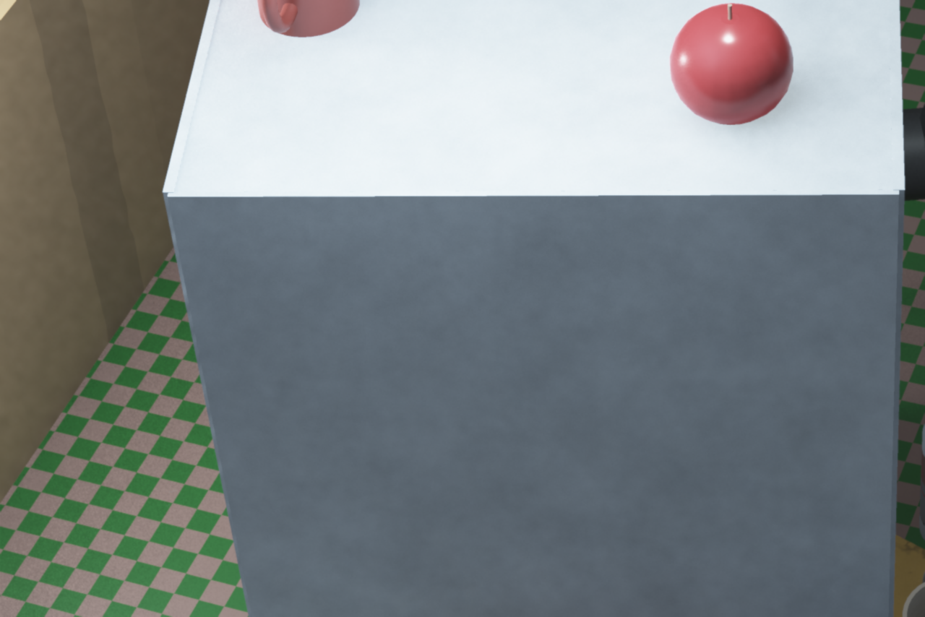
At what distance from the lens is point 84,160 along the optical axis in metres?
2.334

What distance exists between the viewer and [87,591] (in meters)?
2.242

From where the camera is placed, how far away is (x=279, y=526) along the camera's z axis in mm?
1965

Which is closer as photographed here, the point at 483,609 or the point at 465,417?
the point at 465,417

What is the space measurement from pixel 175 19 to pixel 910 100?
650mm

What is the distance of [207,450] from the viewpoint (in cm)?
234.1

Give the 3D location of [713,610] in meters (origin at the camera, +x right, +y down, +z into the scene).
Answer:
(0.169, 0.203, 1.984)

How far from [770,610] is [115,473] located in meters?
0.600

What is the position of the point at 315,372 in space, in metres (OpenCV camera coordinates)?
(-0.093, 0.040, 1.862)

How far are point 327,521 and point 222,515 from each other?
34.4cm

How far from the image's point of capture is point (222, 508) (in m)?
2.294

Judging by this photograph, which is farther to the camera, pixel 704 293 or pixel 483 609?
pixel 483 609

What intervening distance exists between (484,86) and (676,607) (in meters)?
0.399

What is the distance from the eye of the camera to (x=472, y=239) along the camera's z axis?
177.1cm

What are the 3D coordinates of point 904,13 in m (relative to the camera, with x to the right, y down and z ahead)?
(0.401, -0.268, 2.673)

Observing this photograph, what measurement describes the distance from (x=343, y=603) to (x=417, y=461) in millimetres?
155

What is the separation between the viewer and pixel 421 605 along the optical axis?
200.8 centimetres

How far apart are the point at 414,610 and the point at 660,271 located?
0.363 metres

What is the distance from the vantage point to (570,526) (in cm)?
193.9

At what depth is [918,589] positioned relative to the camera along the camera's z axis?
6.701 feet
